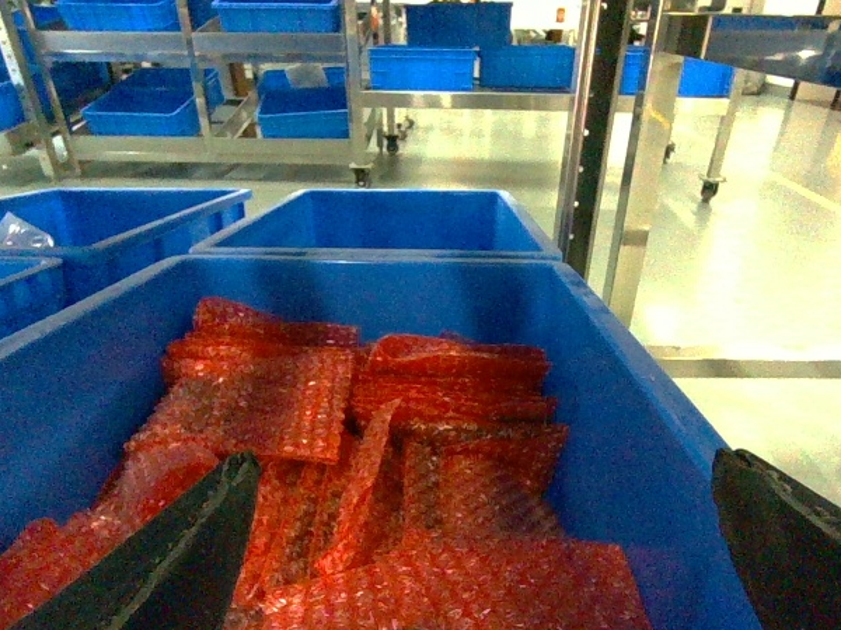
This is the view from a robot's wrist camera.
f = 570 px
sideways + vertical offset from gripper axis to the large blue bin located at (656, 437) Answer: Right 8.7 centimetres and down 8.7 centimetres
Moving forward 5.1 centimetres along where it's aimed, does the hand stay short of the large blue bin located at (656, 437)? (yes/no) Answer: Yes
